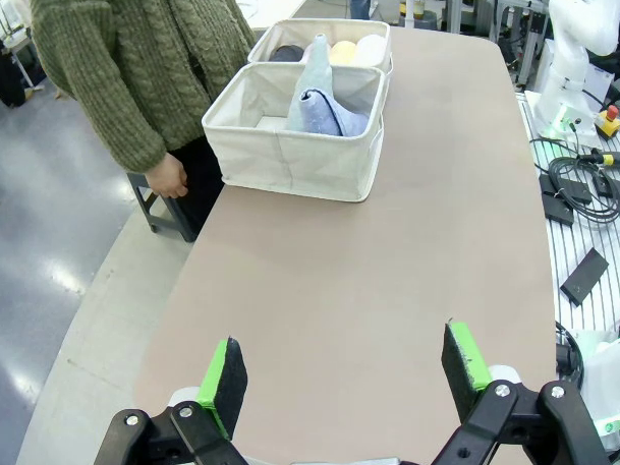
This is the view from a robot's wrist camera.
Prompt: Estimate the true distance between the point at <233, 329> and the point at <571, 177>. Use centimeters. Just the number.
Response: 89.6

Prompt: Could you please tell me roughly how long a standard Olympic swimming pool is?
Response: A standard Olympic swimming pool is 50 metres long.

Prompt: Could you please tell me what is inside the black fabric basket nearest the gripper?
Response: The basket is actually off-white; it holds bluish cloths.

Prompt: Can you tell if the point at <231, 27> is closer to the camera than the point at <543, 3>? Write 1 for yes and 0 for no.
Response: 1

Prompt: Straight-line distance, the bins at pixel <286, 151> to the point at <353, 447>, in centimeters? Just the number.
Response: 43.4

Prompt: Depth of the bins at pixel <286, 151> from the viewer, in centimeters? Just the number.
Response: 56.4

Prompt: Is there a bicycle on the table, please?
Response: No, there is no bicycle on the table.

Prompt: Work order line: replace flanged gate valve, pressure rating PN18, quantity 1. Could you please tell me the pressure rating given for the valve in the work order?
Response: The valve's pressure rating is given as PN18.

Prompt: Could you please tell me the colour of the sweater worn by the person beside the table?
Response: Olive green.

